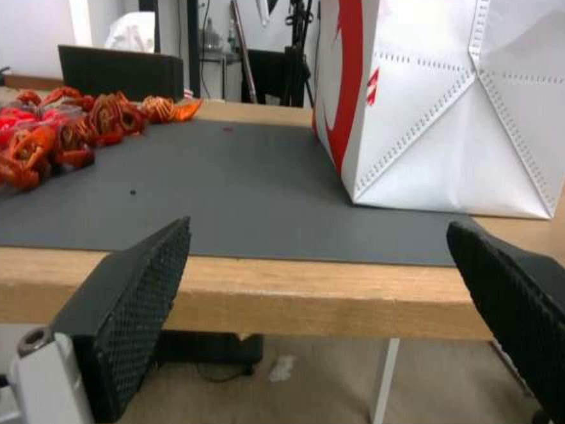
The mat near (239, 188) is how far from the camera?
~12.2 in

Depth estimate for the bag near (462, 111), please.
~10.4 in

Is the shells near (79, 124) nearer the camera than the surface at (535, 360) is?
No

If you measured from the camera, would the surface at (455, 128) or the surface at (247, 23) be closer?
The surface at (455, 128)

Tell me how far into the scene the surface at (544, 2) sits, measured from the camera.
~9.6 in

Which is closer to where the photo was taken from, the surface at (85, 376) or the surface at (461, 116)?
The surface at (85, 376)

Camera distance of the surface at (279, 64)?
~103.5 in

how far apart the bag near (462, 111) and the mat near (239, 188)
~8.3 in

